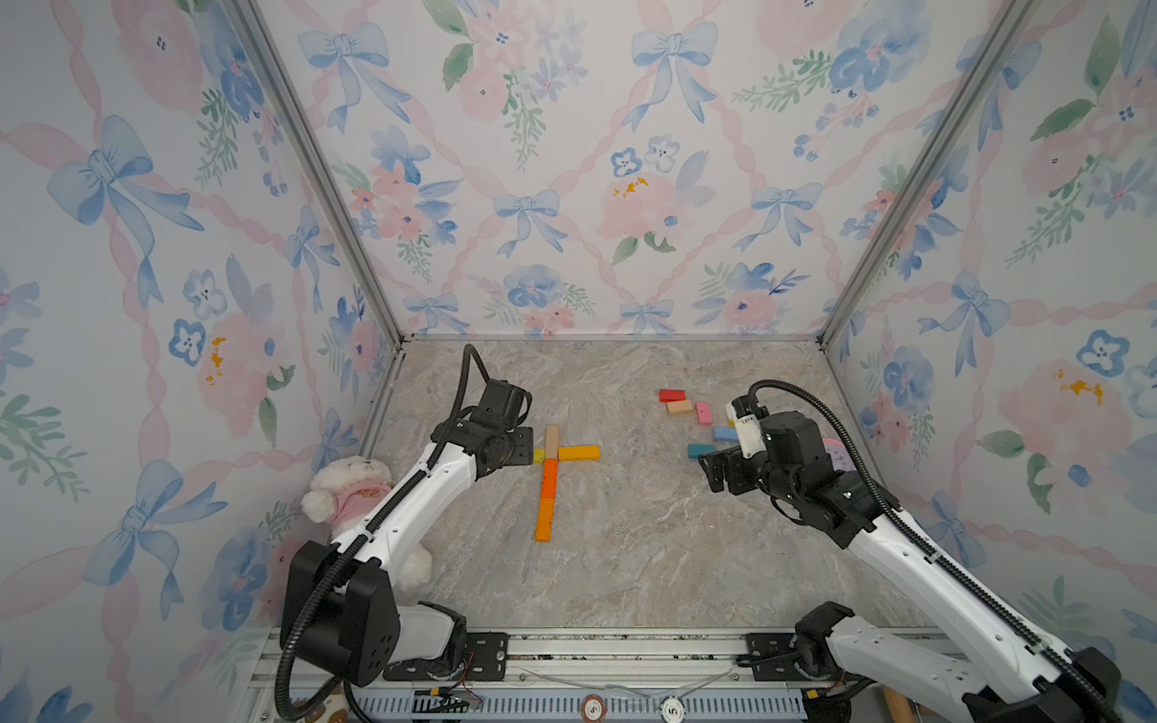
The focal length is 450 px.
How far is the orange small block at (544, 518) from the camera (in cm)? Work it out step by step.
Physical size ≈ 8.8 cm
Edges: (544, 496), (544, 541)
Size in pixels = 541 - 496 = 45 px
Distance = focal length × physical size / size in pixels = 450 × 8.8 / 45 = 88.0 cm
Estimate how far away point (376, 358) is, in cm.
118.7
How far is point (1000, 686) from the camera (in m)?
0.42
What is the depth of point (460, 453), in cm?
55.9
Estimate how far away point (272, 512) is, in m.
0.77
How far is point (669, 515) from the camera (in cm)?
91.5
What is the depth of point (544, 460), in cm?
98.3
